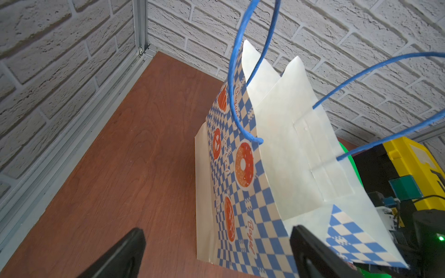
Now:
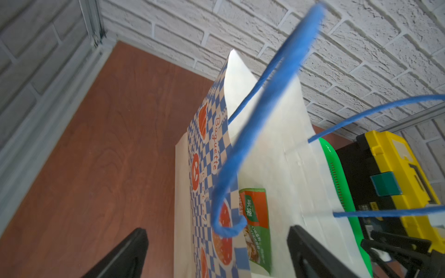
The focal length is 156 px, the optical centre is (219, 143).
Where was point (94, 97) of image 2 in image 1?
[137, 90]
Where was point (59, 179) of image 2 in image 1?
[108, 147]
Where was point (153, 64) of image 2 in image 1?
[183, 70]
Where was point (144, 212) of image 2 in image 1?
[170, 182]
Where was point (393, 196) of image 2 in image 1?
[413, 199]
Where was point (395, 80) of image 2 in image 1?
[409, 88]
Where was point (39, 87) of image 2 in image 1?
[99, 80]
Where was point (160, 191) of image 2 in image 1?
[183, 168]
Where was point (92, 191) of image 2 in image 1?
[131, 160]
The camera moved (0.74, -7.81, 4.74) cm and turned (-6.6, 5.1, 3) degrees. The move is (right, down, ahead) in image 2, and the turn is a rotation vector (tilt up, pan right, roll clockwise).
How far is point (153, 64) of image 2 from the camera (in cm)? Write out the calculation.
In image 1: (183, 70)
Lens distortion: small, but non-square pixels can throw off triangulation
Estimated depth ≈ 46.2 cm
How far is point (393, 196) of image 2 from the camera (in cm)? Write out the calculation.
In image 1: (413, 199)
Lens distortion: small
With the camera's turn undone = (413, 199) rotated by (6.6, -5.1, -3) degrees = (378, 167)
Parallax in y = 167 - 196 = -29 px
Pixels from centre = 167 - 143 = 24 px
Depth = (focal length × move down - pixels from centre × move ahead) / parallax = (156 × (-7.81) - 24 × 4.74) / (-29) = (-1218.36 - 113.76) / (-29) = -1332.12 / (-29) = 45.9 cm
